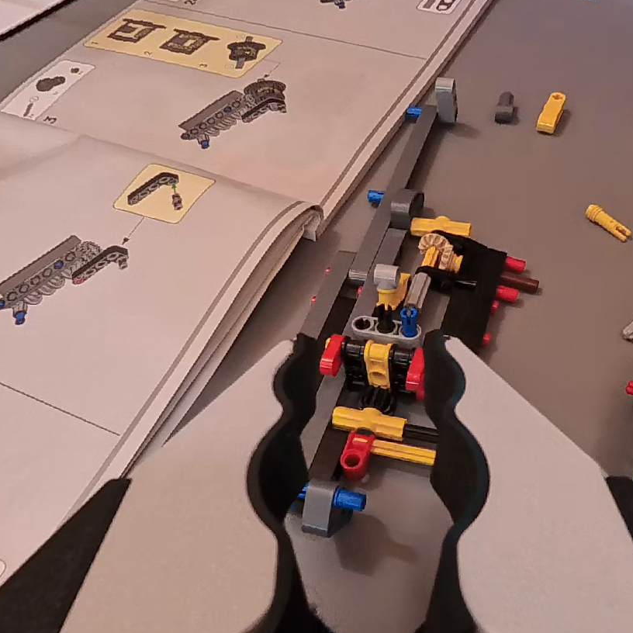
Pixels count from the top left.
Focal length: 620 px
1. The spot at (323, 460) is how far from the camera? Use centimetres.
It's about 19.2 centimetres away.
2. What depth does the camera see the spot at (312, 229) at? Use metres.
0.268 metres.
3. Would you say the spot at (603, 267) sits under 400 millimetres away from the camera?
yep
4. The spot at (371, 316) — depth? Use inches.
I'd estimate 8.8 inches.
